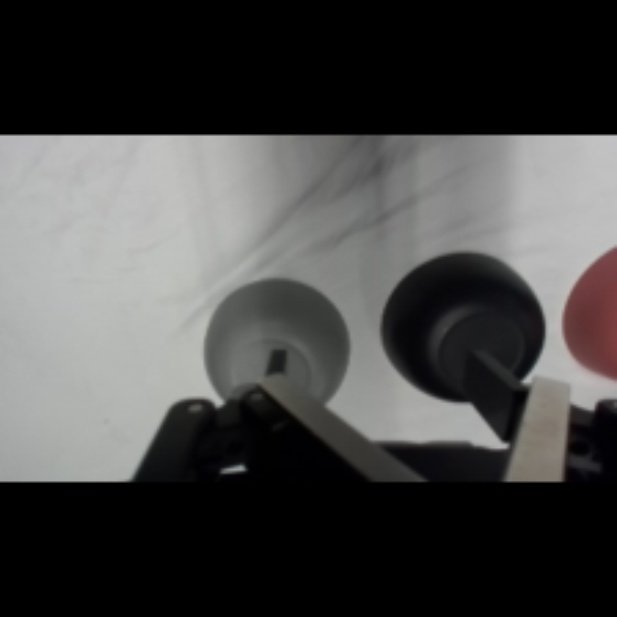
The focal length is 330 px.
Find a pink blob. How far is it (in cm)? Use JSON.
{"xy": [593, 307], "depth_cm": 36.4}
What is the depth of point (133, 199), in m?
0.36
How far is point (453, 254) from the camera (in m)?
0.37
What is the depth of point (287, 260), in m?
0.37
